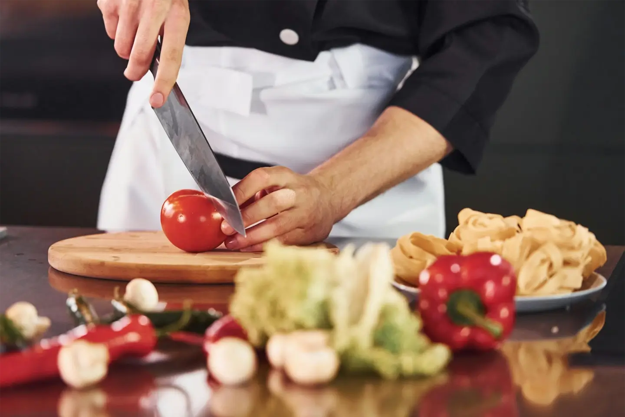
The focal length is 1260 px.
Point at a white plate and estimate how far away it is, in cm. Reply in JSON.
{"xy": [533, 300], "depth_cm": 123.4}
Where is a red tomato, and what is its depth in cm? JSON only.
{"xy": [191, 221], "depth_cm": 151.9}
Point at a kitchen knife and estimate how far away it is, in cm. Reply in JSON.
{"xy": [197, 151], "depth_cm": 146.9}
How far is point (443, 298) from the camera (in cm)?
109.0
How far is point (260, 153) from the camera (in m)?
1.851
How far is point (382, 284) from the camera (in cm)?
101.6
